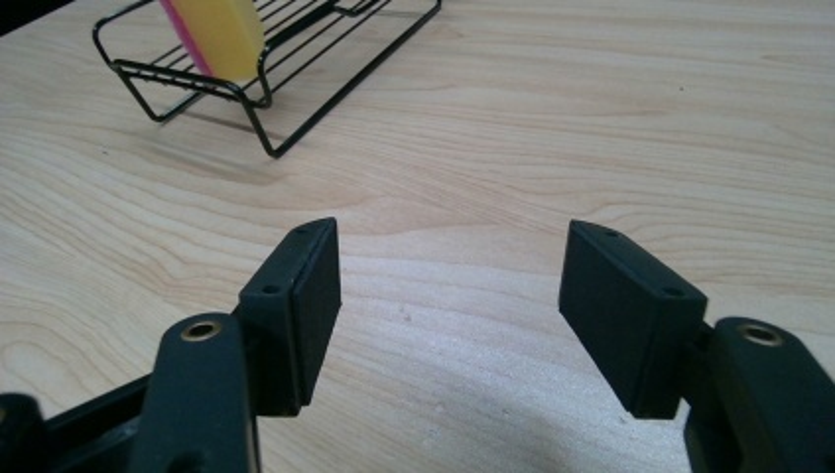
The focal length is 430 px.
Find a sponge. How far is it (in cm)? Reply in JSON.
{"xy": [219, 26], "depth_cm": 20.2}
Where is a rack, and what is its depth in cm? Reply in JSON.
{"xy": [308, 24], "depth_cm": 34.6}
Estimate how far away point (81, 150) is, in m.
0.275
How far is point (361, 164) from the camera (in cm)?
21.8
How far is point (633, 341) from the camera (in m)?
0.077
